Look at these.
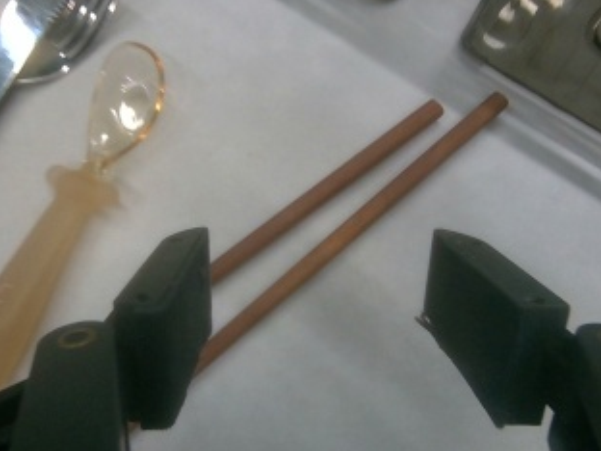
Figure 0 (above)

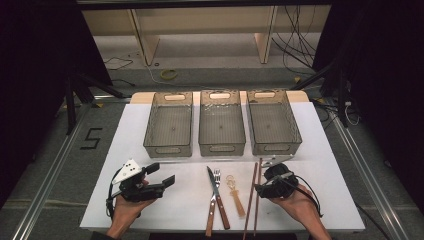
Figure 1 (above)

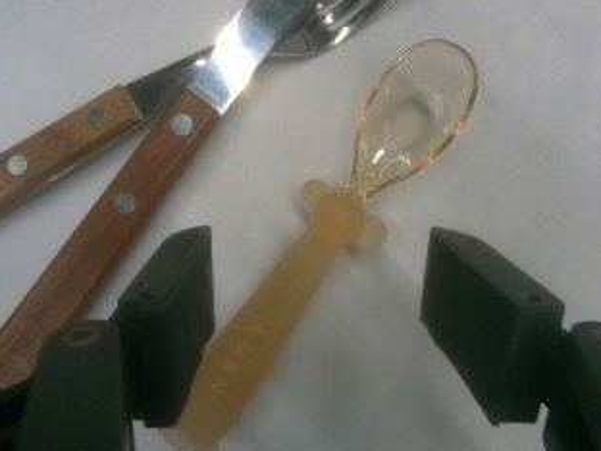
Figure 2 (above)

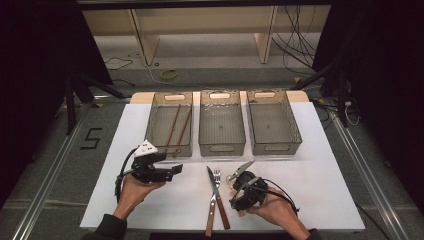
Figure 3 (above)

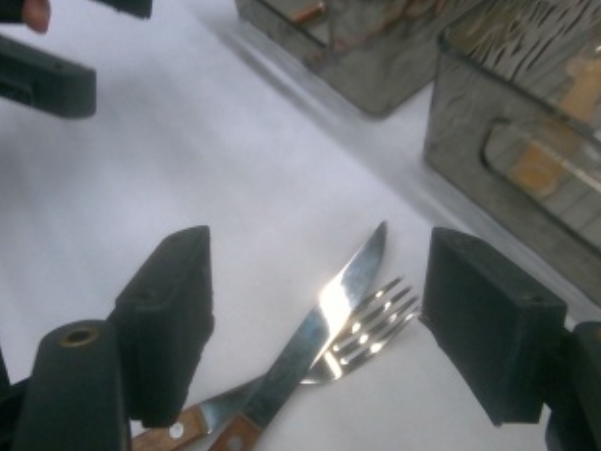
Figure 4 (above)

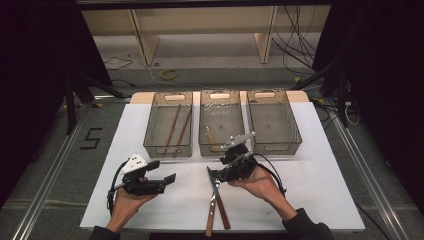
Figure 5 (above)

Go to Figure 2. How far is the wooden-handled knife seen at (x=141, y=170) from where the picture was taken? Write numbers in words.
eleven centimetres
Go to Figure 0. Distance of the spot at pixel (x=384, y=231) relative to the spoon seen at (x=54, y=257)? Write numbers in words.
eleven centimetres
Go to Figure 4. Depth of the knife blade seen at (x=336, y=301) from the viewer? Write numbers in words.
nineteen centimetres
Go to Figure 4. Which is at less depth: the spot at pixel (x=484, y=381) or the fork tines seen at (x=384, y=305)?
the spot at pixel (x=484, y=381)
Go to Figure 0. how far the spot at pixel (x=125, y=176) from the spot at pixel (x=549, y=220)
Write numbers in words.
sixteen centimetres
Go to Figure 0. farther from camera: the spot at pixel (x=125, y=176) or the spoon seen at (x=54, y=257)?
the spot at pixel (x=125, y=176)
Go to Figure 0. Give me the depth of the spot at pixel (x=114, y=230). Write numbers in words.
fifteen centimetres
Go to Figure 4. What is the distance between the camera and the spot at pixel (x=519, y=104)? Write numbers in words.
fifteen centimetres
